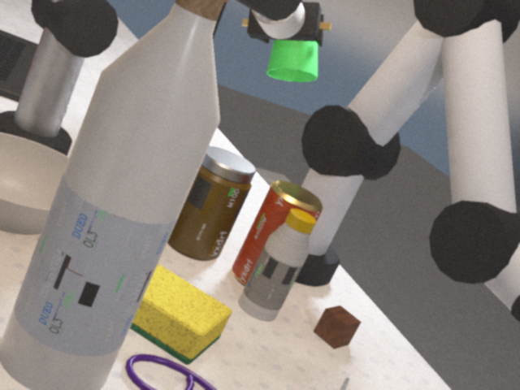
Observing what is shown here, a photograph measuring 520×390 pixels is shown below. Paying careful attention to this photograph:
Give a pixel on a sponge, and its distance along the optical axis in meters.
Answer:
(179,317), 0.649 meters

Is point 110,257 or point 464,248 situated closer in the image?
point 110,257

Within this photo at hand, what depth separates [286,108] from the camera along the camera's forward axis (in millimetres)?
6111

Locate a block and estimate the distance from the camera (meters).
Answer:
(336,327), 0.795 meters

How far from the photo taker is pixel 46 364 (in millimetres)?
528

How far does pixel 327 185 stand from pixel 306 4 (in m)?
0.290

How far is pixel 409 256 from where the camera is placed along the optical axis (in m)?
3.890

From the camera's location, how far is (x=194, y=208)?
0.826m

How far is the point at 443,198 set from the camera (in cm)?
553.7

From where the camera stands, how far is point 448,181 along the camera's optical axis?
6.248 m

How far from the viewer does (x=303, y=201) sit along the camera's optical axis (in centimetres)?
81.0

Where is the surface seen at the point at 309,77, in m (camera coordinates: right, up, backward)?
(0.080, 0.188, -1.165)

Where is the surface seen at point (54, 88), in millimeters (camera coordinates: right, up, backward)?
(-249, 128, -878)

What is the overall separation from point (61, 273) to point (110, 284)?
3.5 cm

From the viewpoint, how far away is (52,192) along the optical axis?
31.77 inches

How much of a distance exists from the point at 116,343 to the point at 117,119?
0.586 ft

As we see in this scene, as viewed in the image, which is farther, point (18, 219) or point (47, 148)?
point (47, 148)

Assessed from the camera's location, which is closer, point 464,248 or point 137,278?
point 137,278

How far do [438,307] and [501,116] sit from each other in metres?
2.731
